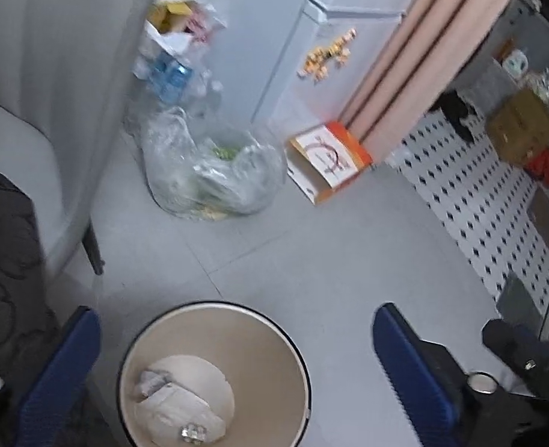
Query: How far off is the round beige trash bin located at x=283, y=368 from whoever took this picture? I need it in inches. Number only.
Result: 19.3
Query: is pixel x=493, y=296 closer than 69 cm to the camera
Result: No
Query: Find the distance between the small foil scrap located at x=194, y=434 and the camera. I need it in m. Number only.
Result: 0.555
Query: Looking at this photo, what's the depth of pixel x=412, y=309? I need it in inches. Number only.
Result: 44.9
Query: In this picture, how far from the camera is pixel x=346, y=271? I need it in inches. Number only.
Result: 43.7
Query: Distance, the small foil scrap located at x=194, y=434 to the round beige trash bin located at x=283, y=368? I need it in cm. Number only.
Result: 22.9
